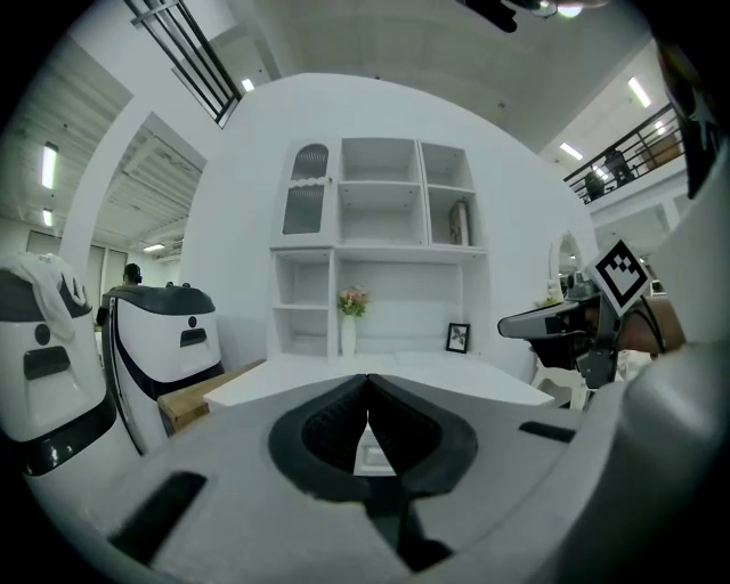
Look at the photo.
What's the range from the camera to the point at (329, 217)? 70.2cm
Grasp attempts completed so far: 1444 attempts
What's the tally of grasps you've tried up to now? I've completed 1444 grasp attempts so far.
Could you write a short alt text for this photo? A fisheye view over a dark-jawed gripper facing a white desk and shelving unit with flowers and a small framed picture.
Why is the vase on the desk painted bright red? It isn't red; it's white.
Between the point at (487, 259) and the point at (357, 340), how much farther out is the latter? 22.7cm
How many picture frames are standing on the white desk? There is one picture frame on the desk.
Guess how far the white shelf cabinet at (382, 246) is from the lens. 70.6cm
